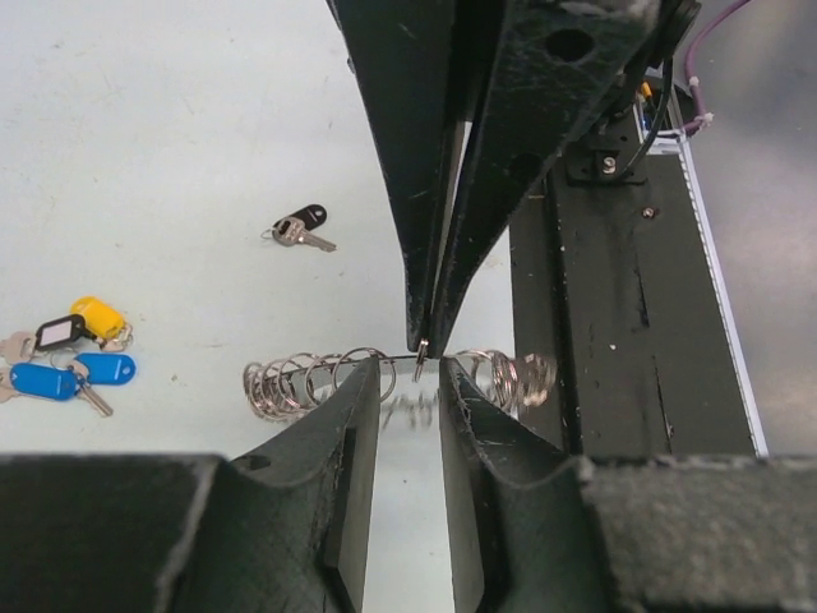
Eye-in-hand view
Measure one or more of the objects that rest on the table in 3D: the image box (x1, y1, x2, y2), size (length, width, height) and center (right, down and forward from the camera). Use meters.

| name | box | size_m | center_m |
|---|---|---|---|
| key with black tag | [34, 314, 91, 351] | [0.041, 0.022, 0.016] | [-0.255, 0.021, 0.366] |

